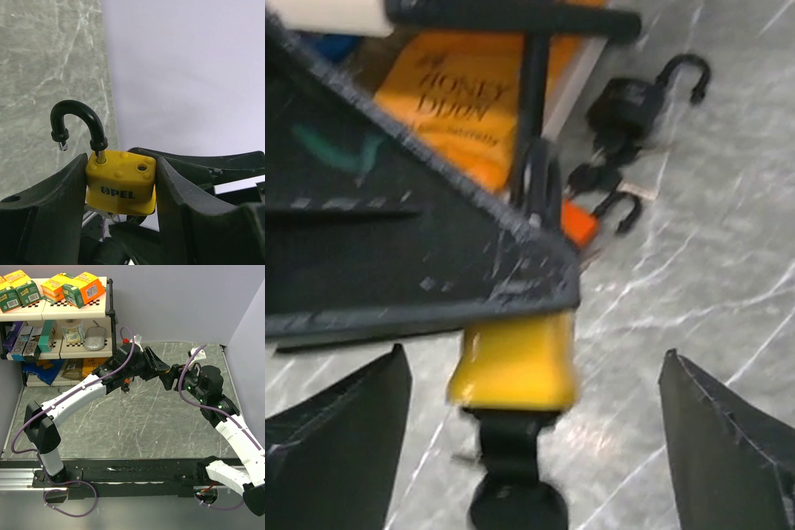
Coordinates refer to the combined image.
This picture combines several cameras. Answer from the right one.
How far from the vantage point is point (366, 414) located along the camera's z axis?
116 mm

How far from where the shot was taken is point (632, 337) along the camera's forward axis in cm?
45.9

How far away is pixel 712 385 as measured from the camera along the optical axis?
11.5 centimetres

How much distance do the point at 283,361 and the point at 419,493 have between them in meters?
0.194

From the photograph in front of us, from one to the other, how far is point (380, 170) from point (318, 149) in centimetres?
1.3

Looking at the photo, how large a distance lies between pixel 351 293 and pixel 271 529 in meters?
0.049

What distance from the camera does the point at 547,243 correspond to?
124 millimetres

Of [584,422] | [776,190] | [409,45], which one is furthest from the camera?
[409,45]

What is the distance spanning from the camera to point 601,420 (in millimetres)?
437

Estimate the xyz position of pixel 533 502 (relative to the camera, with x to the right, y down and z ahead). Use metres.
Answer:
(0.001, 0.049, 0.125)

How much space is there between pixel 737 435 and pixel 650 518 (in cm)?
34.1

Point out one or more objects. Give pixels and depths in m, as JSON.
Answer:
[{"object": "black-headed key", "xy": [517, 500], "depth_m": 0.125}, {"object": "padlock", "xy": [512, 362], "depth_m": 0.125}]

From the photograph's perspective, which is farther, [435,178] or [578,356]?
[578,356]

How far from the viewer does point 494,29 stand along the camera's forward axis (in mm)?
413

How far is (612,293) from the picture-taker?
48.2cm

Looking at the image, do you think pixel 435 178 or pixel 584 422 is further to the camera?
pixel 584 422

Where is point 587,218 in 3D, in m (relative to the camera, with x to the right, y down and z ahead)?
(0.047, -0.038, 0.501)

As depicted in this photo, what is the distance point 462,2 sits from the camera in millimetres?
382
